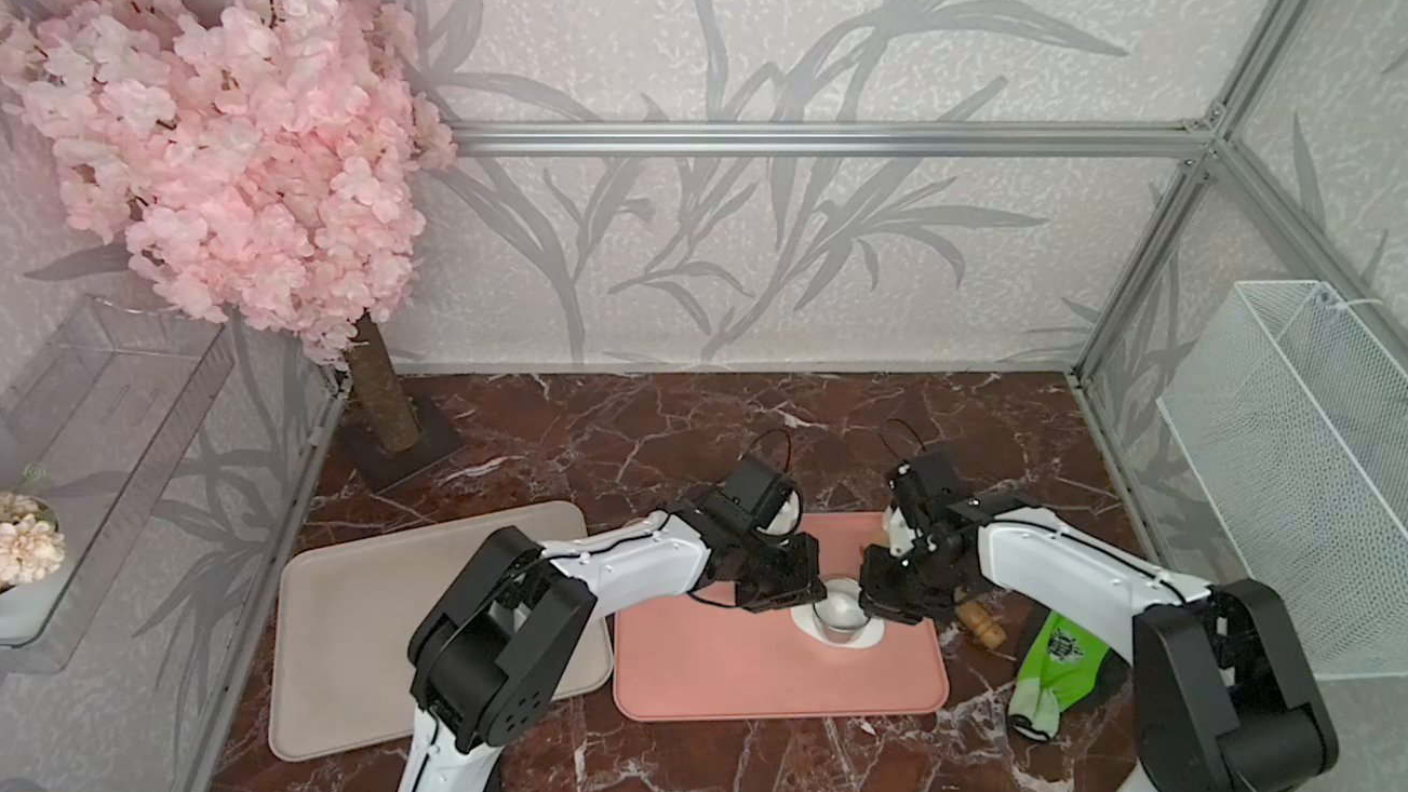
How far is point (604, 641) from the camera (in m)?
0.93
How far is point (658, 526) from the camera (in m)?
0.69
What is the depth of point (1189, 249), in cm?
104.3
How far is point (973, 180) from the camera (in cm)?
103.7
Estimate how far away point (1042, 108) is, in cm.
96.0
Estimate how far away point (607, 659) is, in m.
0.92
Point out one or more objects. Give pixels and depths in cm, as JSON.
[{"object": "white wire mesh basket", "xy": [1393, 553], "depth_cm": 60.9}, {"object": "pink cherry blossom tree", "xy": [265, 153], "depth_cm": 70.0}]
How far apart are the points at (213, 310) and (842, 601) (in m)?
0.73
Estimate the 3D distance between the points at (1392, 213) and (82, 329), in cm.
124.7
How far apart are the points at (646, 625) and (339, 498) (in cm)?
46.8
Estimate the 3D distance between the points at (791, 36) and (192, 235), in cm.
64.7
